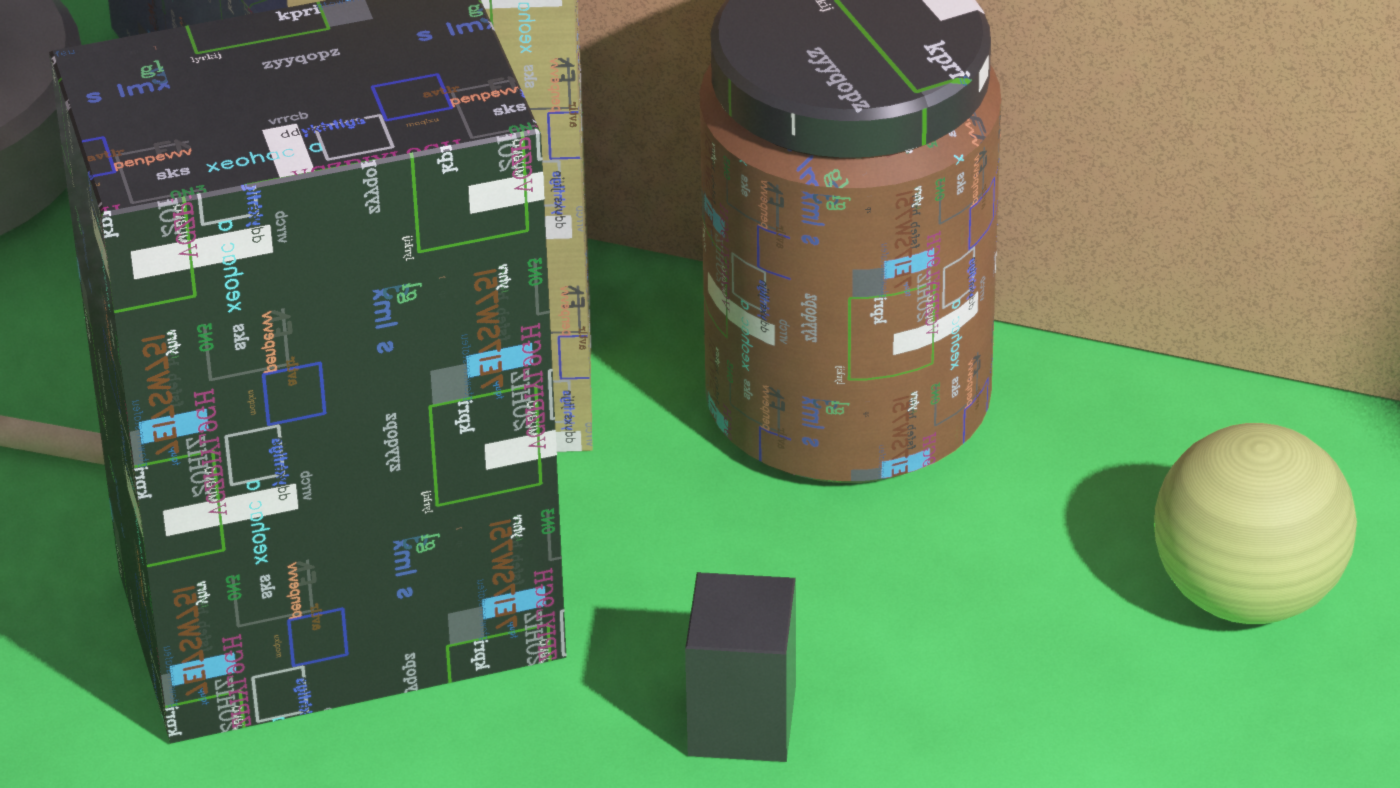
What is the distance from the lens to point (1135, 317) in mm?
1198

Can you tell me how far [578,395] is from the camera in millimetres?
1165

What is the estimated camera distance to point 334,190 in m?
1.01

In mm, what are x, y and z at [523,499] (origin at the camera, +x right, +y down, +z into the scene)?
(-42, 25, 1082)

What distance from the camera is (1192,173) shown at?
3.811 ft

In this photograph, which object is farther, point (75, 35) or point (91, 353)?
point (75, 35)

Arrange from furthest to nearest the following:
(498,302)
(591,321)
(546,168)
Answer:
(591,321), (546,168), (498,302)

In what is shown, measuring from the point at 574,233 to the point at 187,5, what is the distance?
173 millimetres

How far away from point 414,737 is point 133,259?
15.9 cm

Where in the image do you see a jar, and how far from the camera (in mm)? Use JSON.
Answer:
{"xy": [849, 231], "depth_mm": 1106}

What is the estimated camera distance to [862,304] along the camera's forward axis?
44.15 inches

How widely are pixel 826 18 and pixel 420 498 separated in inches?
6.22

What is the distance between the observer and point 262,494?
1057 mm

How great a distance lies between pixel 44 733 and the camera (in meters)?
1.10

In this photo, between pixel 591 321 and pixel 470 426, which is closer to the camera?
pixel 470 426

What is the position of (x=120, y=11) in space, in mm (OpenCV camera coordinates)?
(-167, -110, 1309)

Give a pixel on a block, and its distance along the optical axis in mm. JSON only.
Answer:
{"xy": [741, 666], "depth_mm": 1072}

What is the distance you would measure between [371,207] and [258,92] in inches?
1.55

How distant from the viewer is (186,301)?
101.5 centimetres
